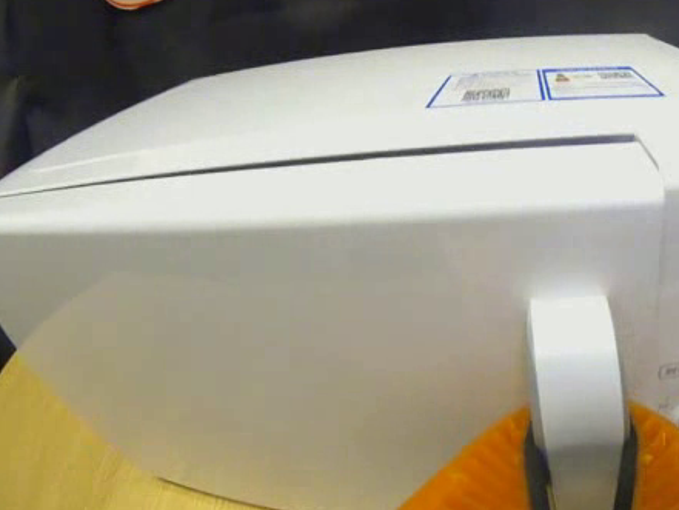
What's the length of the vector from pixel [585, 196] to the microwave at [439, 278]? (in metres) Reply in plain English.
Estimated: 0.041 meters.

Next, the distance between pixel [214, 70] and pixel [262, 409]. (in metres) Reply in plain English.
The distance is about 0.631 meters.

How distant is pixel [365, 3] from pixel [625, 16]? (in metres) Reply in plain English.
0.310 meters

